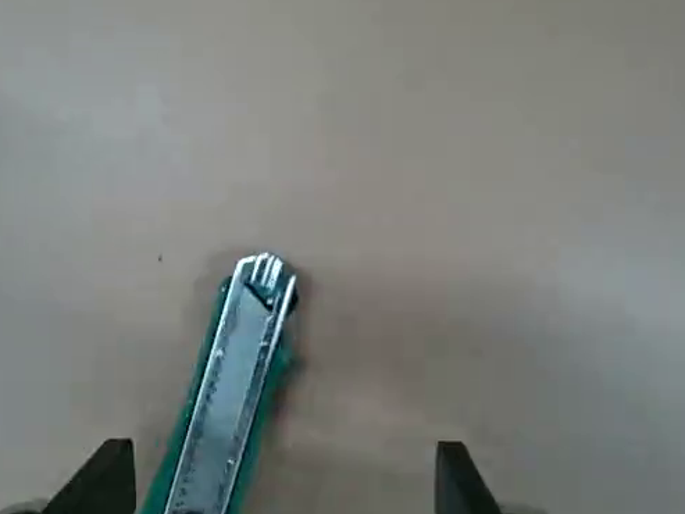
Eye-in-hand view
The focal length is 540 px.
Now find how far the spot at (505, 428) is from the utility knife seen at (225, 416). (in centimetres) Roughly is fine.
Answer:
10 cm.
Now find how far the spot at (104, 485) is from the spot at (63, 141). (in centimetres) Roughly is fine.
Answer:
13 cm.
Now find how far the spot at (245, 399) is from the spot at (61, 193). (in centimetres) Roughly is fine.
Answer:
10 cm.
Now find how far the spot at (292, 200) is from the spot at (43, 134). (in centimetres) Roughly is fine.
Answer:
9 cm.
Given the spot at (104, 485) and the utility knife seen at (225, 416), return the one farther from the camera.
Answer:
The utility knife seen at (225, 416).
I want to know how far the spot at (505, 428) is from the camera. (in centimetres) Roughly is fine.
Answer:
20 cm.
